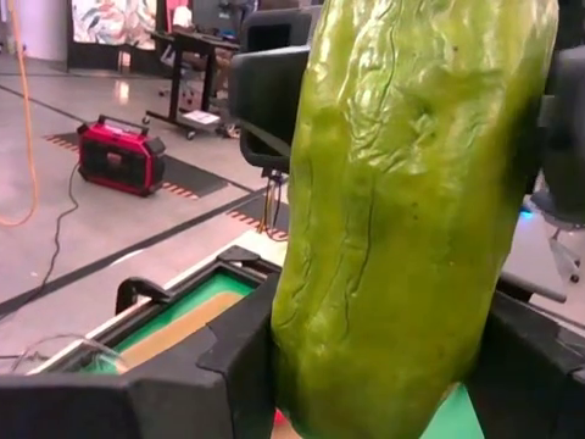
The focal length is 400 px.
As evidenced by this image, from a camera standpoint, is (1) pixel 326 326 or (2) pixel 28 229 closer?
(1) pixel 326 326

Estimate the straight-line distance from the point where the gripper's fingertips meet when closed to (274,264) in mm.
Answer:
658

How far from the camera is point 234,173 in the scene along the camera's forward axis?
373.3 centimetres

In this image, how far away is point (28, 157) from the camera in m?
3.09

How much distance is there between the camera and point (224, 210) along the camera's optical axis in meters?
3.00

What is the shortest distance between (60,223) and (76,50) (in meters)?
3.60

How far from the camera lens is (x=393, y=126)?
0.222 feet

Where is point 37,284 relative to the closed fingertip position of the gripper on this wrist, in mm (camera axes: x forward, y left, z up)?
(1803, 1177, -278)

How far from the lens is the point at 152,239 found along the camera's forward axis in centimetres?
244.5

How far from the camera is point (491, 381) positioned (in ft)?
0.25

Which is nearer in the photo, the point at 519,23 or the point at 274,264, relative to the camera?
the point at 519,23

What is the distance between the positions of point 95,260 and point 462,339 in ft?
7.67

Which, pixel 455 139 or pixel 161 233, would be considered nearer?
pixel 455 139

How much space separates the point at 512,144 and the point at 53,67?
20.927 ft

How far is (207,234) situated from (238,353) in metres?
2.62

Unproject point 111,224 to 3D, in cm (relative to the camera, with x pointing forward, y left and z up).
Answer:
(250.1, 108.4, -3.4)

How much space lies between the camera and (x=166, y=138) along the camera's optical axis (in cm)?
421.0

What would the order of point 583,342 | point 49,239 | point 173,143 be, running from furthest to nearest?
point 173,143, point 49,239, point 583,342

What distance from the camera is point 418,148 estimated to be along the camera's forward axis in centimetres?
6.6

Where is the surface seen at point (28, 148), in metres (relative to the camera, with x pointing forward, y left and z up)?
(3.159, 1.963, 0.533)

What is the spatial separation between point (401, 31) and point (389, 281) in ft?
0.14

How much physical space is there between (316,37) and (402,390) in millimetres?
70

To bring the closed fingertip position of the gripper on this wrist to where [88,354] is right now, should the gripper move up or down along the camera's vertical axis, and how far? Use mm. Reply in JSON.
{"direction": "down", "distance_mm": 141}

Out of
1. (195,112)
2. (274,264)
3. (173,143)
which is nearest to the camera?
(274,264)

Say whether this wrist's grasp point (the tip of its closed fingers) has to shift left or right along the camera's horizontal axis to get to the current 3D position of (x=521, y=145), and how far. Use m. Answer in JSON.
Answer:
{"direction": "right", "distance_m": 0.020}

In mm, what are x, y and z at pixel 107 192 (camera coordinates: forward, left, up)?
(2891, 1276, 190)

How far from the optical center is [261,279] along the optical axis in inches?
27.89
